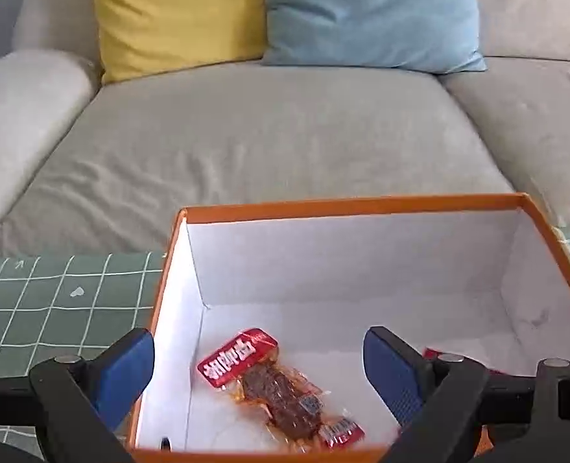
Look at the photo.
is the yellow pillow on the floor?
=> no, it's on the sofa
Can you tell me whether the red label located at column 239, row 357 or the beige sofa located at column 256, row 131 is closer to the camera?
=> red label
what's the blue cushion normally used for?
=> resting or leaning on
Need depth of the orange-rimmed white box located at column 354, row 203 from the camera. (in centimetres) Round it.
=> 38
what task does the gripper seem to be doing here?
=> picking or placing packaged snacks in a box
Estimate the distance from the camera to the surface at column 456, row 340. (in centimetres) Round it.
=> 40
